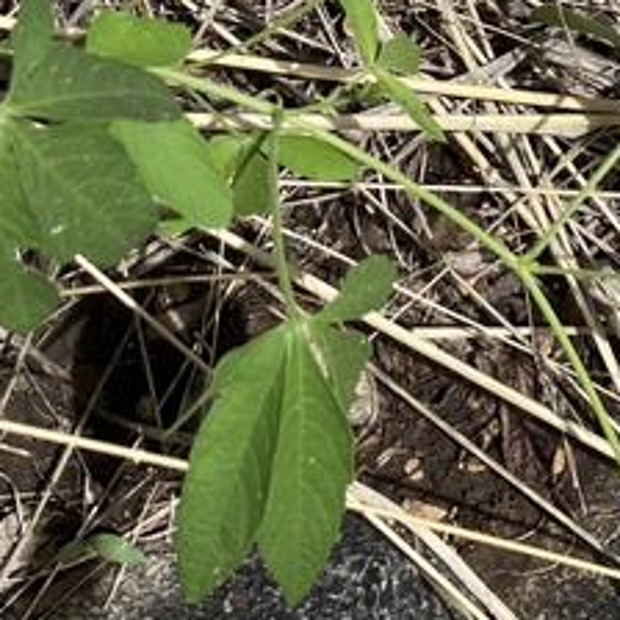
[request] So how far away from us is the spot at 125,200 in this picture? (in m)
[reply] 0.395 metres
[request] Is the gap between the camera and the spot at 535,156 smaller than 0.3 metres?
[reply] no
